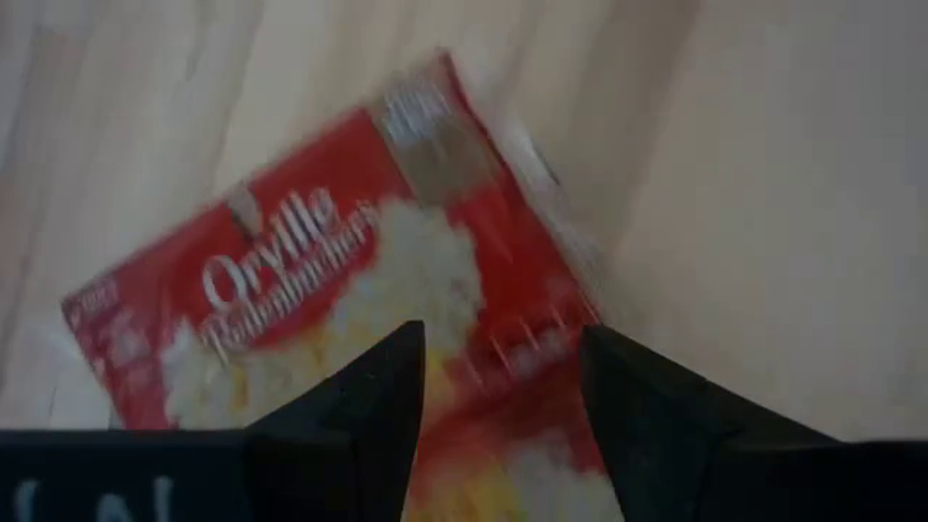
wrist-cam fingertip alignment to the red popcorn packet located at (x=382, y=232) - 4 centimeters to the left, then 2 centimeters up
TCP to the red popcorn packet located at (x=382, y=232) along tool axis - 4 centimeters
